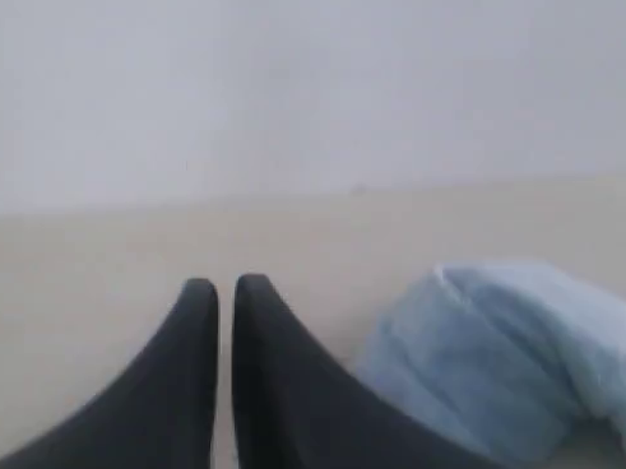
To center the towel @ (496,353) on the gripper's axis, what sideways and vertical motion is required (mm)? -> 188 to the right; 196 down
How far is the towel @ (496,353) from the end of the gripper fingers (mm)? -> 386
